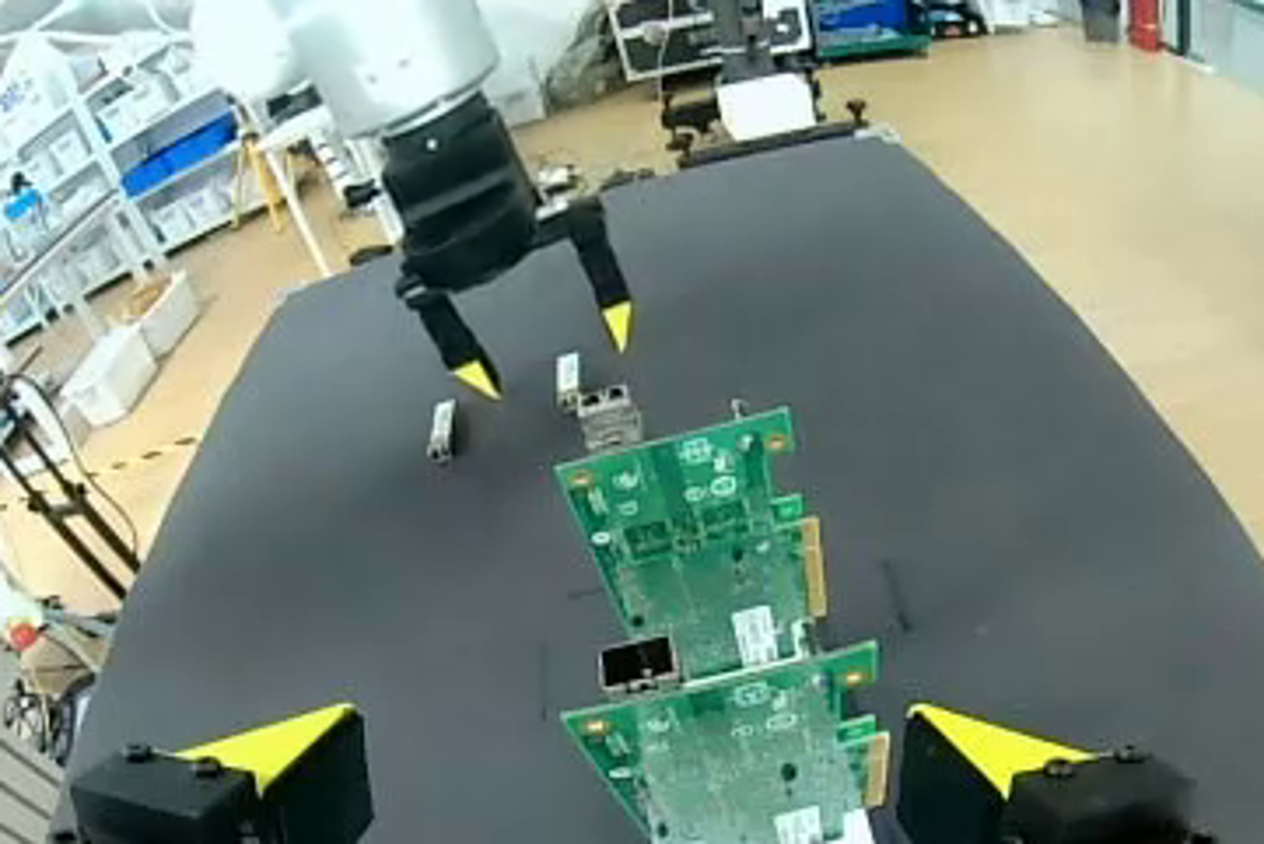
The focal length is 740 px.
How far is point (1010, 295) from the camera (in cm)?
45.1
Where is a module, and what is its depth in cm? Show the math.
Pixel: (712, 562)
Opposite edges: (602, 579), (813, 526)
Size in pixels = sqrt((813 - 602)^2 + (579 - 526)^2) = 218 px
True size: about 6.7 cm
Distance = focal length * true size / size in pixels = 740 * 6.7 / 218 = 22.7 cm
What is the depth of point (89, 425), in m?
2.460
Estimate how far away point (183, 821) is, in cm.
5.5
